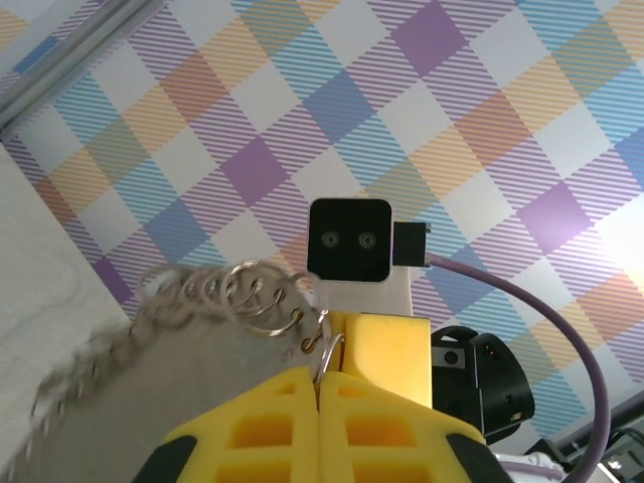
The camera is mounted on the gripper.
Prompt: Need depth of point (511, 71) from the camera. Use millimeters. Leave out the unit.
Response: 615

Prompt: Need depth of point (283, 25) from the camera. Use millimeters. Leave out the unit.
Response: 642

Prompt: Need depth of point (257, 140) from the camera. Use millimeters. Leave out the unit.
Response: 665

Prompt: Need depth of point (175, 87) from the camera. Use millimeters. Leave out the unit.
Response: 667

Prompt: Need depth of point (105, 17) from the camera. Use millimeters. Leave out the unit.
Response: 631

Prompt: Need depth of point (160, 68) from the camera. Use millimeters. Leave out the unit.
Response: 666

